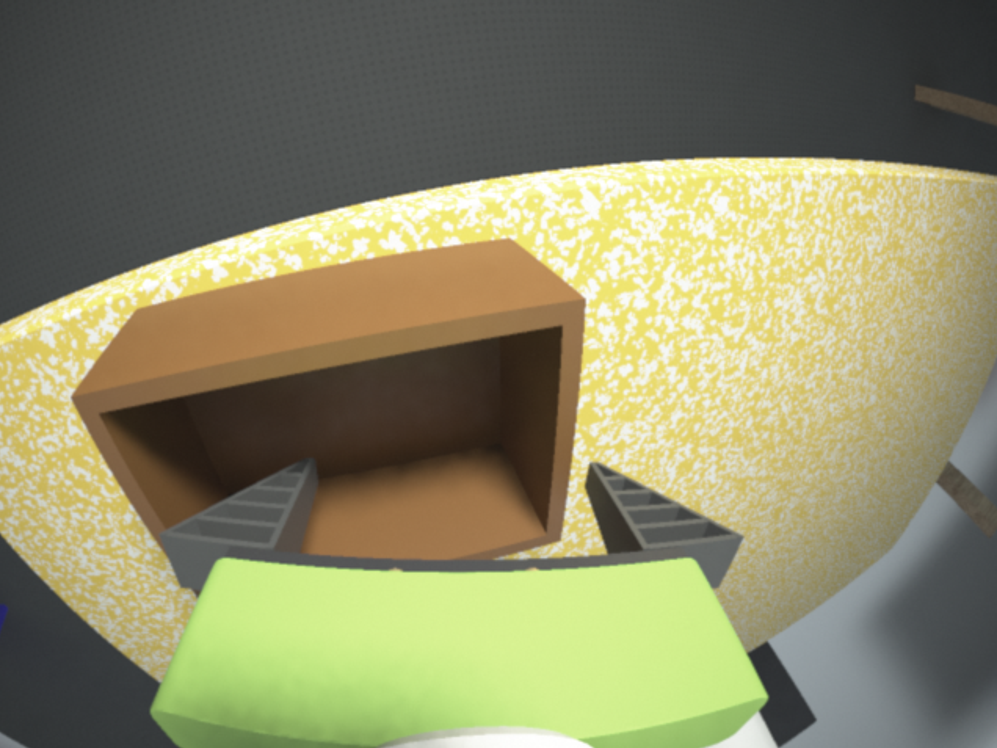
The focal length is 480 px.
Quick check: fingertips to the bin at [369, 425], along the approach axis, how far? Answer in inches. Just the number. 1.0
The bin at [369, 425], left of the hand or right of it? left
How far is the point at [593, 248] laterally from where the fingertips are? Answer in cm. right: 5.4
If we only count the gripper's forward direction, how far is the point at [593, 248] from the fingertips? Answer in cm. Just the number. 3.7
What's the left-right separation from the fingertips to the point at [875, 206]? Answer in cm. right: 25.8
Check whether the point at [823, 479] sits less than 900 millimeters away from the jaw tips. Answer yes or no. yes
